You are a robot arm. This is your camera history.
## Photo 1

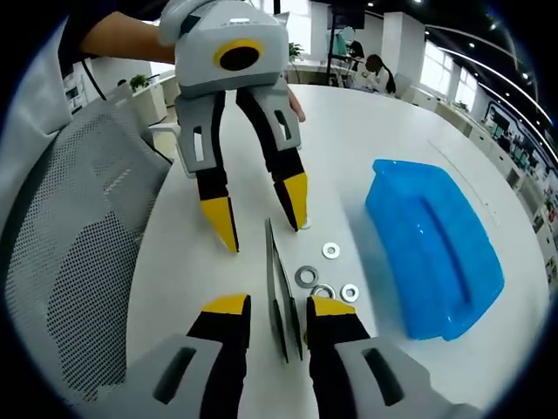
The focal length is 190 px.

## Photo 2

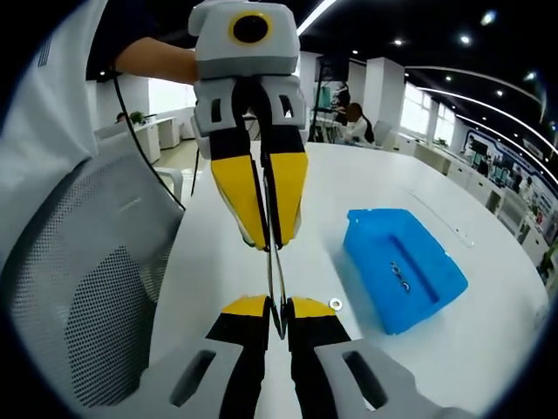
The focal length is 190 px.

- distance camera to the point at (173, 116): 3518 mm.
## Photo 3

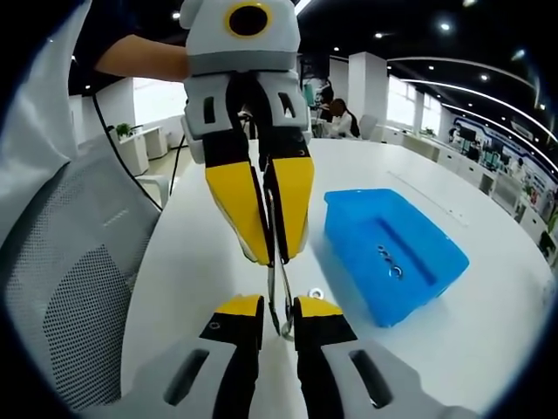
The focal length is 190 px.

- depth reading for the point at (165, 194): 782 mm.
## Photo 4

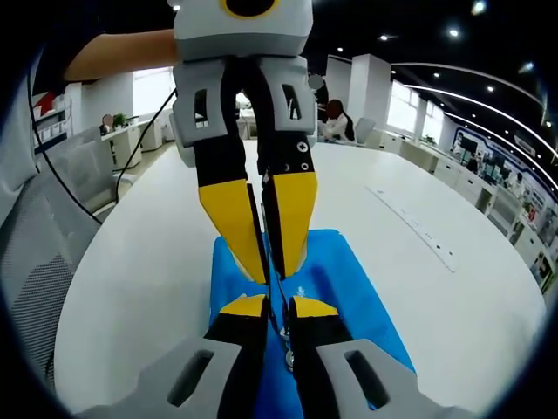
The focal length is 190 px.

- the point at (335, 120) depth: 1983 mm.
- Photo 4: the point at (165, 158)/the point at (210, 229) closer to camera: The point at (210, 229).
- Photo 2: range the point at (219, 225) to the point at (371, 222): 232 mm.
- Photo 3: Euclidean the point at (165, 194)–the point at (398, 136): 3331 mm.
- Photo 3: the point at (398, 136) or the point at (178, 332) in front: The point at (178, 332).
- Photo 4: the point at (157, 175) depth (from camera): 393 mm.
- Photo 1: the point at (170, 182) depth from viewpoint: 213 mm.
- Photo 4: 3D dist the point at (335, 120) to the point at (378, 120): 2454 mm.
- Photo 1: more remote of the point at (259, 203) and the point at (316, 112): The point at (316, 112).
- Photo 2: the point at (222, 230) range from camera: 267 mm.
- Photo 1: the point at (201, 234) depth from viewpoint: 163 mm.
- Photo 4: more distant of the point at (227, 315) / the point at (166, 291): The point at (166, 291).
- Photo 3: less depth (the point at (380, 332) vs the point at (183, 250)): The point at (380, 332).
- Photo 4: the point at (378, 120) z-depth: 3483 mm.
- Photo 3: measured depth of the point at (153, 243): 210 mm.
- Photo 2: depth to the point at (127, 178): 190 mm.
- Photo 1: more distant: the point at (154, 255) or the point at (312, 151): The point at (312, 151).
